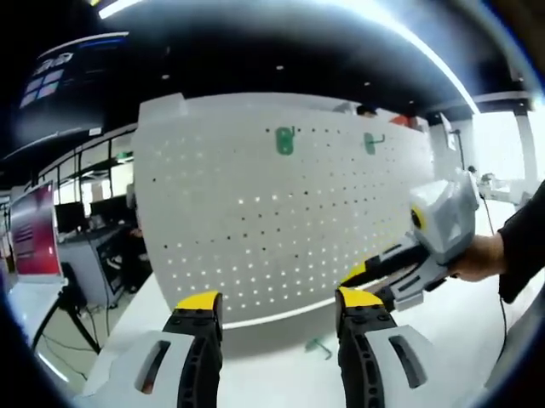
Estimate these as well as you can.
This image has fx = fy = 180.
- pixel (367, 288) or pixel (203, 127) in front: Pixel (203, 127).
